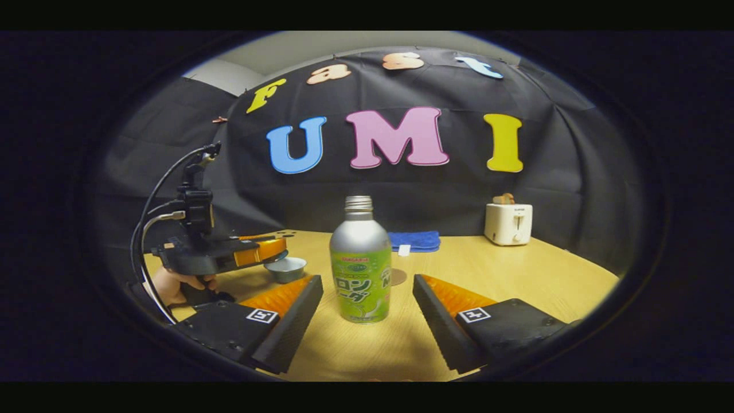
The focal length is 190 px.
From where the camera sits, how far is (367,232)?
0.545 feet

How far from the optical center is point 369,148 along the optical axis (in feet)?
2.170

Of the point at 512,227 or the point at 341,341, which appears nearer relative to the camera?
the point at 341,341

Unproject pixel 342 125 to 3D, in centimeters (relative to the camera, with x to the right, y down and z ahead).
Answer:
(-10.5, -39.5, 66.3)

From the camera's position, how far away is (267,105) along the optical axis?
704mm

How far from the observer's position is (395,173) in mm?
663

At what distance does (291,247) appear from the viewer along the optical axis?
60.0 cm

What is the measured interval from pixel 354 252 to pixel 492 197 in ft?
2.118

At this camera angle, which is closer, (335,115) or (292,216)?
(335,115)

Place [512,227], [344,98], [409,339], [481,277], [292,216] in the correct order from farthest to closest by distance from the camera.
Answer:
[292,216], [344,98], [512,227], [481,277], [409,339]

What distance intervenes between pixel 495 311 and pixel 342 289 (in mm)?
158

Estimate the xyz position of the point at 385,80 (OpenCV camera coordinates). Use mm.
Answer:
(69, -623, 571)

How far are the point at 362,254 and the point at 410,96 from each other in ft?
2.332

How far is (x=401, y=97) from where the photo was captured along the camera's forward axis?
1.899 ft

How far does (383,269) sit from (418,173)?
1.778 ft

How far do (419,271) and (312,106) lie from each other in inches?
32.63

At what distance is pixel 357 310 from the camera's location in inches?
7.54

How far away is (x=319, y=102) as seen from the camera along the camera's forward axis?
25.71 inches

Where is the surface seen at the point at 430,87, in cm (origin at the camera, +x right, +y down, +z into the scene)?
(24.9, -56.2, 53.6)

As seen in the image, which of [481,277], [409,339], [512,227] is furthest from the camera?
[512,227]

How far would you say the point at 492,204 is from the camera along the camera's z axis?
55.3 cm

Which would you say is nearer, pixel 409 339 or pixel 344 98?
pixel 409 339

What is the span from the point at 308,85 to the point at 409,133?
0.570 metres
